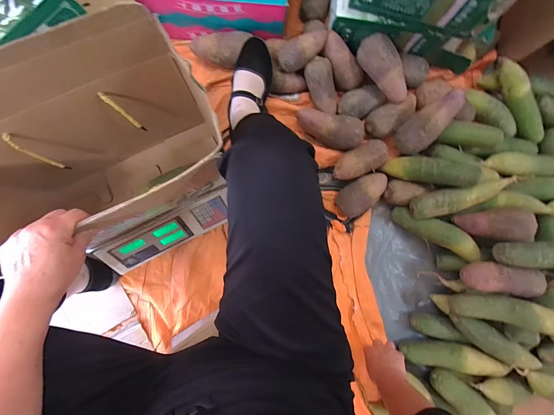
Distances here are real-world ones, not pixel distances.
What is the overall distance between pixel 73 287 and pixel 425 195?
80.8cm

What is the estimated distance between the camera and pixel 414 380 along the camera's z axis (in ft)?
2.111

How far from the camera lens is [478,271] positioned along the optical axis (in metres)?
0.603

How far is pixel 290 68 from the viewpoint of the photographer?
25.16 inches

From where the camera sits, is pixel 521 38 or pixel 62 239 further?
pixel 521 38

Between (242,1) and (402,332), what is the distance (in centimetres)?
87.2

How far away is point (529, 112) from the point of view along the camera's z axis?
2.318 ft

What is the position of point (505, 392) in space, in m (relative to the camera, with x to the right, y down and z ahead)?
(0.521, 0.424, 0.634)

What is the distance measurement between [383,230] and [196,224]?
1.580 feet

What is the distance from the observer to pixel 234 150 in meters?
0.315

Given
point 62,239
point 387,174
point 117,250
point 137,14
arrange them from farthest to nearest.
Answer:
point 387,174 → point 117,250 → point 62,239 → point 137,14

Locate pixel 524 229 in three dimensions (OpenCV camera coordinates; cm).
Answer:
(52.2, 4.7, 59.1)

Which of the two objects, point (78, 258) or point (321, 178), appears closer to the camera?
point (78, 258)

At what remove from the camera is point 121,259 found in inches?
24.92

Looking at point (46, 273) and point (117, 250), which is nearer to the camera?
point (46, 273)

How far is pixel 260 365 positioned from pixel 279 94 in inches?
24.01

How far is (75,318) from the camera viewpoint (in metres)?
0.648

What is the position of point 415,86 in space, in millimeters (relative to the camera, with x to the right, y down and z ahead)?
(355, -311, 715)

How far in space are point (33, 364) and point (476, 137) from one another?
875 mm

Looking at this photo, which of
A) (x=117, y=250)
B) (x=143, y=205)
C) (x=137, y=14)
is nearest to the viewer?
(x=137, y=14)

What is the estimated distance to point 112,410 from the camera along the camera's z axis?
0.315m

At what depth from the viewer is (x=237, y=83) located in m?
0.612

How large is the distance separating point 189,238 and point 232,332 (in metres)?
0.358
